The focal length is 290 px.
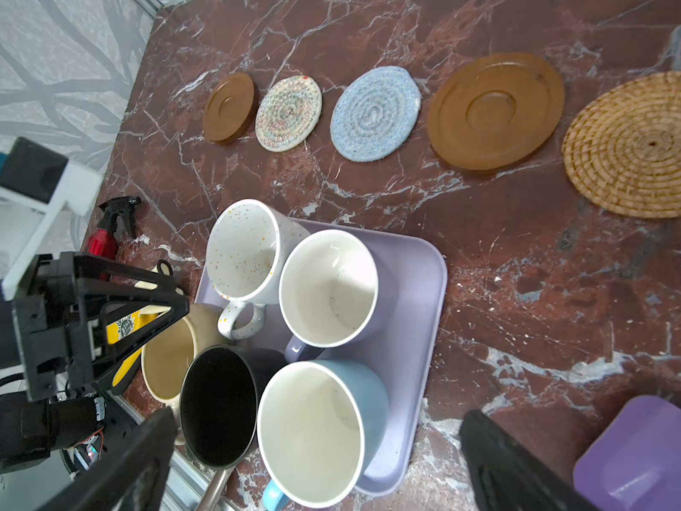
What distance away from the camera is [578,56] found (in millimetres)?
272

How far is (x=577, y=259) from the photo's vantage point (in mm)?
245

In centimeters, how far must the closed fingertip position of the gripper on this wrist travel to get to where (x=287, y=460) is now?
14.3

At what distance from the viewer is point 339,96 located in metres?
0.368

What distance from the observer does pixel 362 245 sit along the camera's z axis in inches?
8.64

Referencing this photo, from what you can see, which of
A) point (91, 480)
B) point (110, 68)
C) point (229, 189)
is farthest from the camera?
point (110, 68)

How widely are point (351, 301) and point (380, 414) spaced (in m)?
0.107

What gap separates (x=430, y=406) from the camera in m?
0.263

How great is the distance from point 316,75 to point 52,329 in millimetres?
383

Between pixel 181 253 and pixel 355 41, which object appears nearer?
pixel 355 41

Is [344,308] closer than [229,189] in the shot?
Yes

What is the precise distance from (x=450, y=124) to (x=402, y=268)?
140mm

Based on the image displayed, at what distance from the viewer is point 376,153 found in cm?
32.5

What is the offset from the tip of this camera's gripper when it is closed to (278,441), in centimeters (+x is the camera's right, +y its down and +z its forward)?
(-3.6, 7.8, 11.6)

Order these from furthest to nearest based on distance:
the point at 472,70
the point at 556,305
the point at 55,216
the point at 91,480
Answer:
the point at 472,70 → the point at 556,305 → the point at 55,216 → the point at 91,480

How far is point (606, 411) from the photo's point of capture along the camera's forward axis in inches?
8.74

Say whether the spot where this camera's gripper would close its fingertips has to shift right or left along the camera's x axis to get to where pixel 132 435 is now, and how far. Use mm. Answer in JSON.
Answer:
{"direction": "left", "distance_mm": 47}

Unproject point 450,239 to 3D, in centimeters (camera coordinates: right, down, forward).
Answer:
(10.2, -1.4, 28.4)

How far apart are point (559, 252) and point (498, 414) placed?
5.19 inches

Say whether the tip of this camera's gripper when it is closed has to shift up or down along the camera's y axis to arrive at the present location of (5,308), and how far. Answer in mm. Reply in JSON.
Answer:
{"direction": "up", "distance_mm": 20}

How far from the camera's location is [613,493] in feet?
0.665

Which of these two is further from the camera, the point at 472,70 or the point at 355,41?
the point at 355,41

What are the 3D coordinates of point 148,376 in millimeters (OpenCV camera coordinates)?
(-205, 121, 288)

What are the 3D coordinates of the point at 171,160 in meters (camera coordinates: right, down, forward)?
(-0.306, -0.160, 0.493)

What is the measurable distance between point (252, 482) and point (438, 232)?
1.065ft

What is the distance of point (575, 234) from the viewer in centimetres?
24.9

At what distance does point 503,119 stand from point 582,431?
9.57 inches
